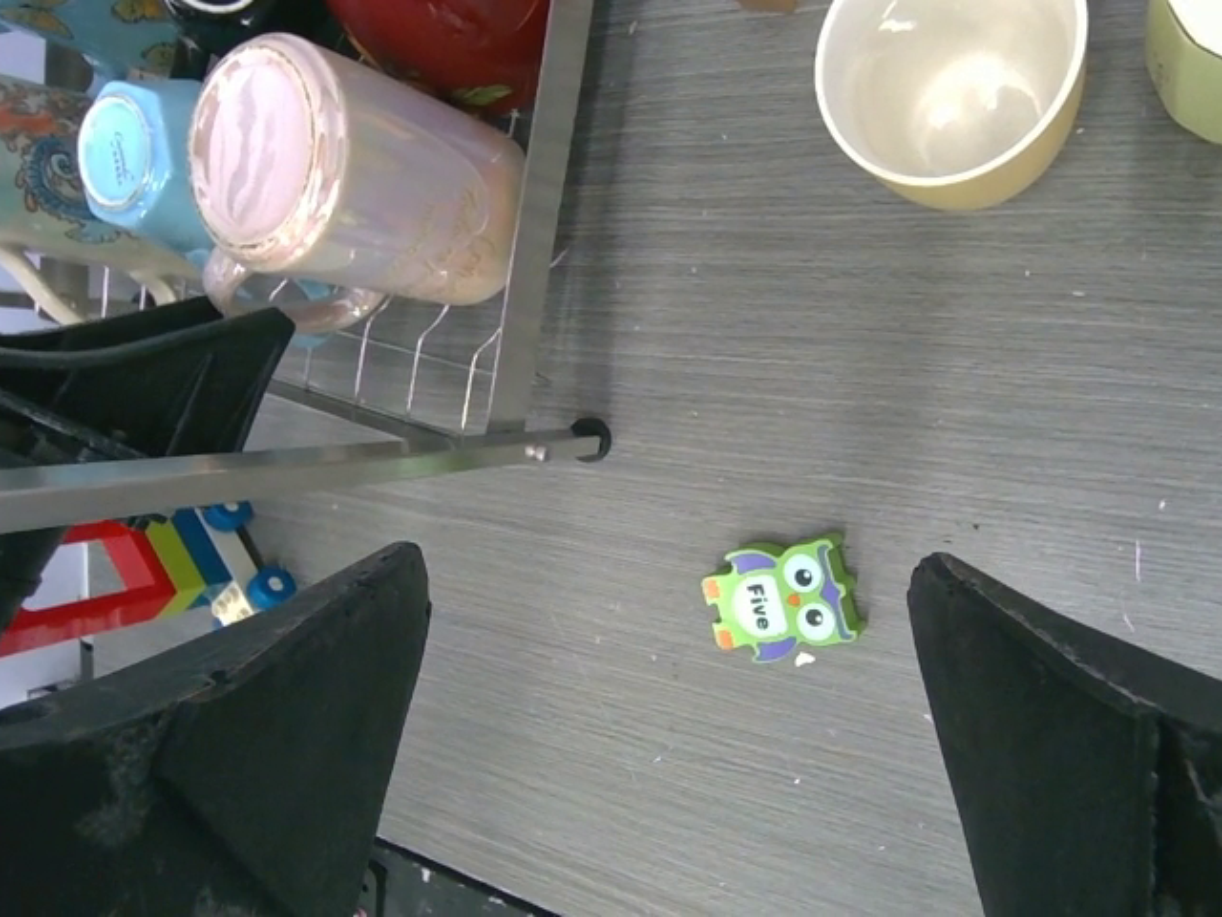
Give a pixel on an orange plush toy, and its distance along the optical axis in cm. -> can't see any orange plush toy
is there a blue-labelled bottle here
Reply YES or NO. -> NO
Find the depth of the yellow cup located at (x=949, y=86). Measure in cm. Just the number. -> 34.3
